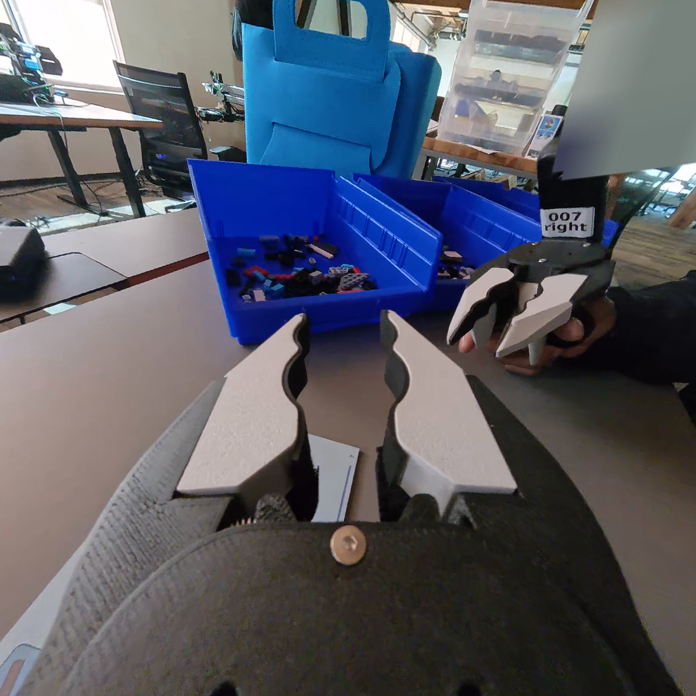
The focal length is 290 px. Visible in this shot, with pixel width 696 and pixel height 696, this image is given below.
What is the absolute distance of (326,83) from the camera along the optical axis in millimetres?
461

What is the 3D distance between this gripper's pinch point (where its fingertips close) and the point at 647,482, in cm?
27.8

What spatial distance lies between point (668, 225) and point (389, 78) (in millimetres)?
6883

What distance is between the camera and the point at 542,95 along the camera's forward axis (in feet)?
4.055

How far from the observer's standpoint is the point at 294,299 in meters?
0.258

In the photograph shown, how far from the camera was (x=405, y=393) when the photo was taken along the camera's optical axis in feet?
0.298

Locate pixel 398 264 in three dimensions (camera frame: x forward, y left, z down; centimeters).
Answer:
(34.5, -5.9, -9.9)

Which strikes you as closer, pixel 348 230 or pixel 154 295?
pixel 154 295

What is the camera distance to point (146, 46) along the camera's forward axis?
303.6 cm

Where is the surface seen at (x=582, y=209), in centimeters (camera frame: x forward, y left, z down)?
(23.8, -19.1, -11.3)

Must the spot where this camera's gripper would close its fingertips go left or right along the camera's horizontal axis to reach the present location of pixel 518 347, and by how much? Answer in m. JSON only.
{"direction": "right", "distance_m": 0.112}

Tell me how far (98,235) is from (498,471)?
1.760 ft

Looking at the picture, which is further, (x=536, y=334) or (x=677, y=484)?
(x=677, y=484)

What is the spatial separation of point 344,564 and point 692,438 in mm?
404

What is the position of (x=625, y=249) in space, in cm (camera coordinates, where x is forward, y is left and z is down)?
(380.6, -361.6, -128.3)

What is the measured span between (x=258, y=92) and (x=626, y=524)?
0.728 m

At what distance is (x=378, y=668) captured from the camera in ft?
0.126

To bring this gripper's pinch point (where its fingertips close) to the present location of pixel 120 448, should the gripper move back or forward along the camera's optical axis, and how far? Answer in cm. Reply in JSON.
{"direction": "forward", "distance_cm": 3.5}

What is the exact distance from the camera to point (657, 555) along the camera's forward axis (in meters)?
0.189

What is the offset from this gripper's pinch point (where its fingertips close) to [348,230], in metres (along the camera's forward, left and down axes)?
(0.286, 0.000, -0.161)

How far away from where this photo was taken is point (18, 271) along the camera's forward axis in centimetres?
28.6

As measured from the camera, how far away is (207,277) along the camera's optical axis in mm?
362

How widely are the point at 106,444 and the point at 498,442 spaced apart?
22.7cm

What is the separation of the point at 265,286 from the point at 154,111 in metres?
2.399

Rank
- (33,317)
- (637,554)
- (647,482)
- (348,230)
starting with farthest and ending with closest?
1. (348,230)
2. (33,317)
3. (647,482)
4. (637,554)

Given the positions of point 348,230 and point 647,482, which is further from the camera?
point 348,230

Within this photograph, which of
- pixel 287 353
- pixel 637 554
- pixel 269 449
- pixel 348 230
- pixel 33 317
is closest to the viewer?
pixel 269 449
